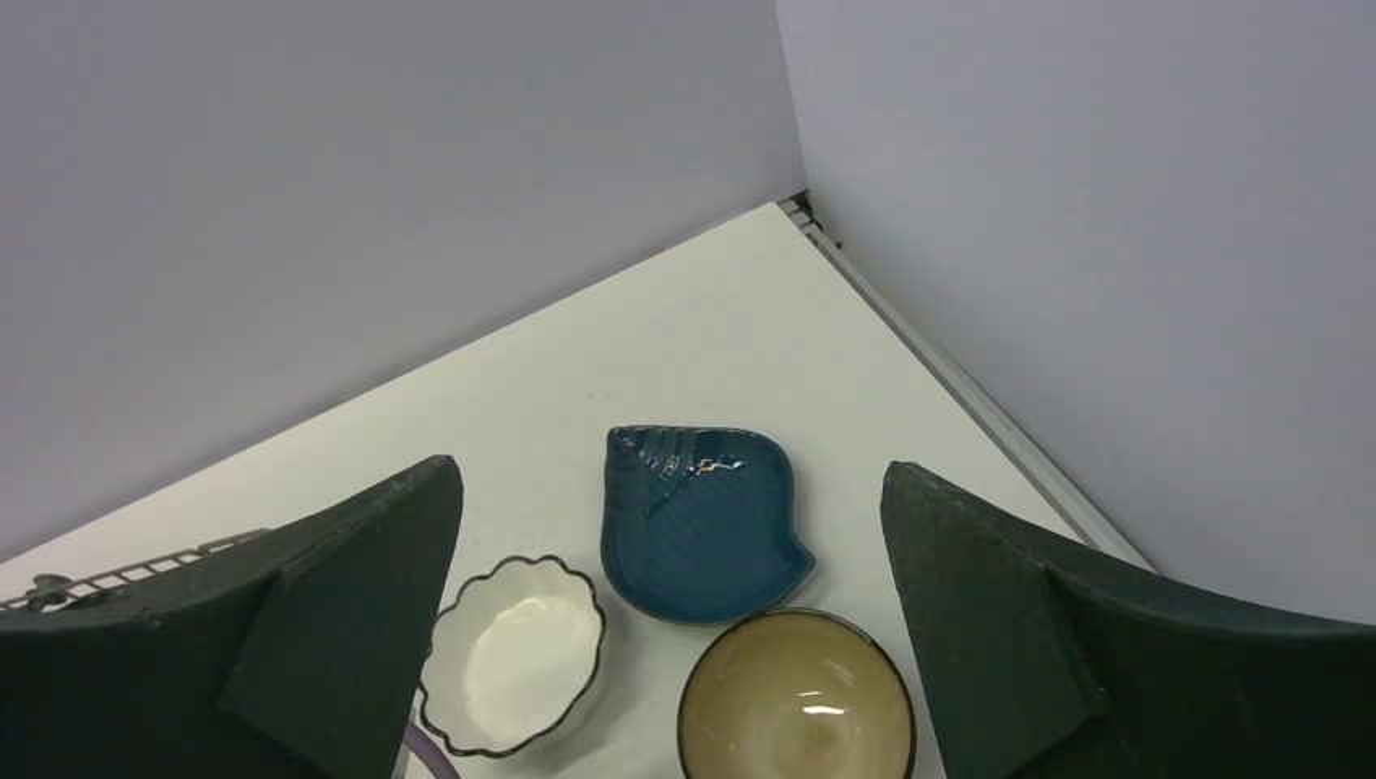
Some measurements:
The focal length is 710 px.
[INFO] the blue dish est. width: 5.8 inches
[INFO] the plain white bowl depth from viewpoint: 20.3 inches
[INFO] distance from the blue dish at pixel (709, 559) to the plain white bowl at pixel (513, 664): 6.4 inches
